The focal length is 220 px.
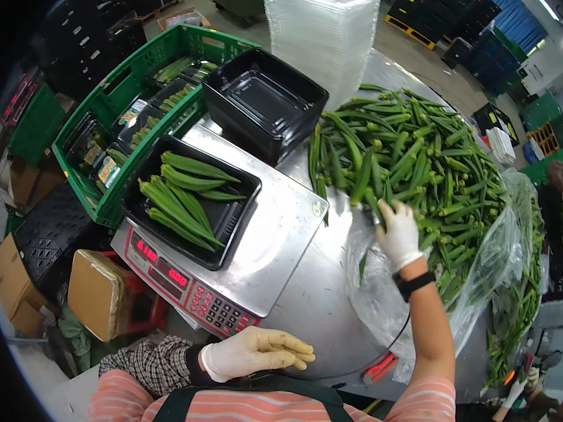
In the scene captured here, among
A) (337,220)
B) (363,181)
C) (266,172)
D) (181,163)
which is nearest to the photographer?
(181,163)

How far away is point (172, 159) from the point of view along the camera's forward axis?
302 mm

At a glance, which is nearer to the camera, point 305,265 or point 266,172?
point 266,172

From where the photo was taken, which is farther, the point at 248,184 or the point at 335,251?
the point at 335,251

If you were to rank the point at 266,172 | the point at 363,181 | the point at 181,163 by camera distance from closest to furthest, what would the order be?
the point at 181,163 → the point at 266,172 → the point at 363,181

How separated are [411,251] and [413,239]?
0.03 m

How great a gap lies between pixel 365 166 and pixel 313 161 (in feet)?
0.40

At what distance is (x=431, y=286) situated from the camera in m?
0.29

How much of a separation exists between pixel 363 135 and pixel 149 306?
116.4 cm

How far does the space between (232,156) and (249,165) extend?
0.03 meters

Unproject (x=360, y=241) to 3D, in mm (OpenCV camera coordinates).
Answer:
(173, 66, 448)

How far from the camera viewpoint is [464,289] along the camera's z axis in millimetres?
386

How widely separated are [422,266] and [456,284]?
30.0 centimetres

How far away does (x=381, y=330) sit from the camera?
38.8 cm

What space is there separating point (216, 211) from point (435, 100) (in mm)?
915

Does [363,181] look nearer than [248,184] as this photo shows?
No

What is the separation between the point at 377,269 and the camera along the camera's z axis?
440mm

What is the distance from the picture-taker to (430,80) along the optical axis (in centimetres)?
181.3

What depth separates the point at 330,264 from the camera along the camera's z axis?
1.438ft

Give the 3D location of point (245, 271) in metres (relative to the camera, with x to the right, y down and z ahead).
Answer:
(-0.056, 0.090, 0.313)

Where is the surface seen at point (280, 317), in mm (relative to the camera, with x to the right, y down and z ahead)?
(-7, 213, 394)

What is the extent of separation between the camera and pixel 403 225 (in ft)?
1.14

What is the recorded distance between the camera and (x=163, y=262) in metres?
0.34
